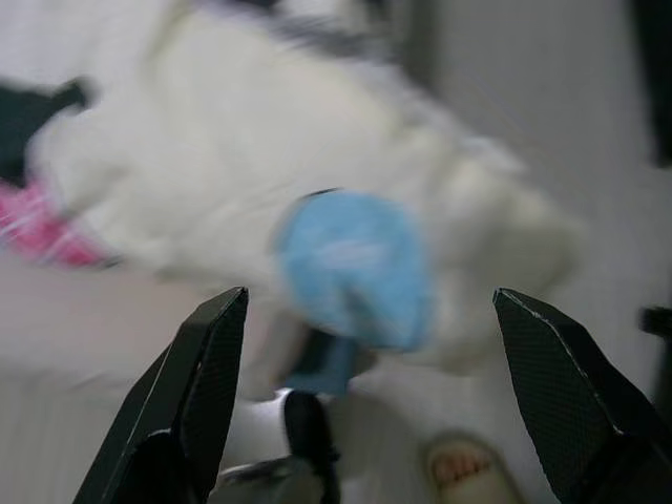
> How much extra depth does the point at 629,186 have over the point at 50,76?
~619 millimeters
> For my depth test, please say which of the point at 56,171 and the point at 531,428 is the farther object.
The point at 56,171
> Find the distance between the point at 552,44 and the camera.
~870 millimeters
